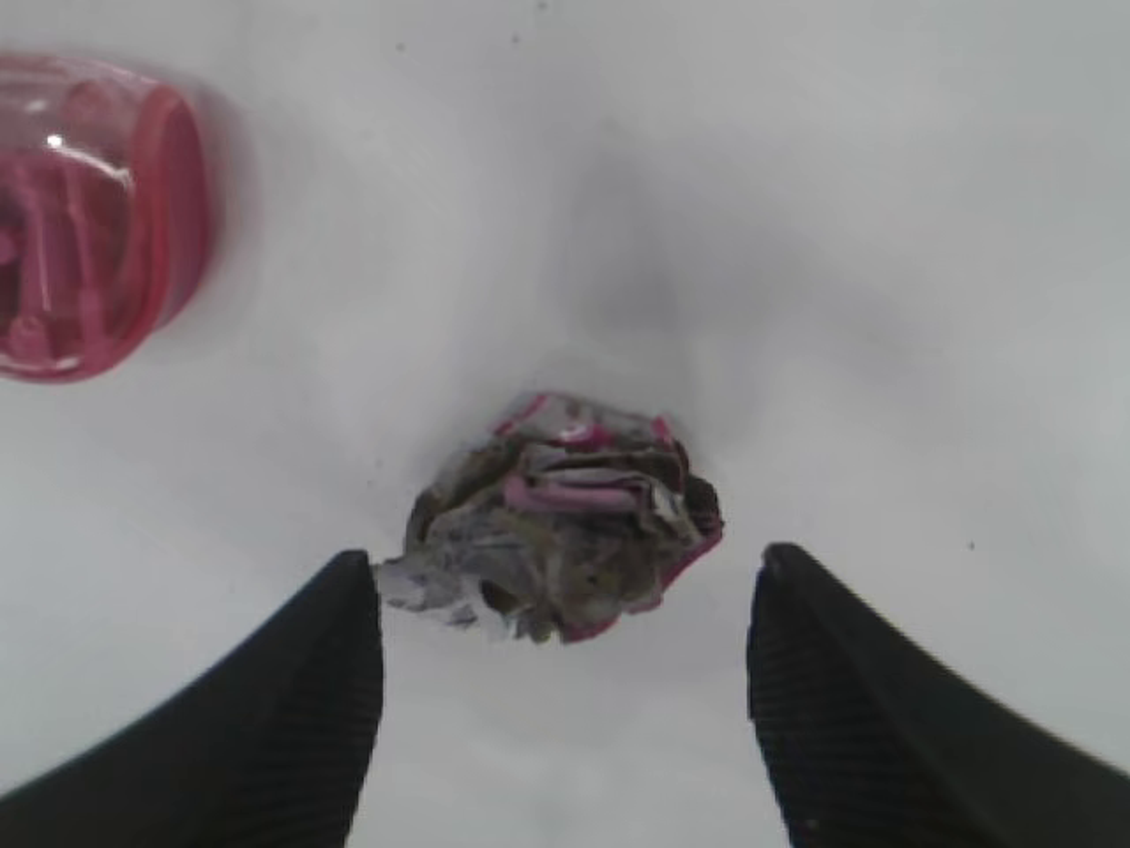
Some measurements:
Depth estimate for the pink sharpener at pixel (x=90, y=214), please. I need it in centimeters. 10.7 centimeters
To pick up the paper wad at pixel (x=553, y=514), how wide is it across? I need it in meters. 0.048 meters
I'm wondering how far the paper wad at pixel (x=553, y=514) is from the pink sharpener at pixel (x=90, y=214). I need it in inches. 2.8 inches
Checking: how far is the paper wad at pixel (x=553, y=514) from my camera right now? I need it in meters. 0.123 meters
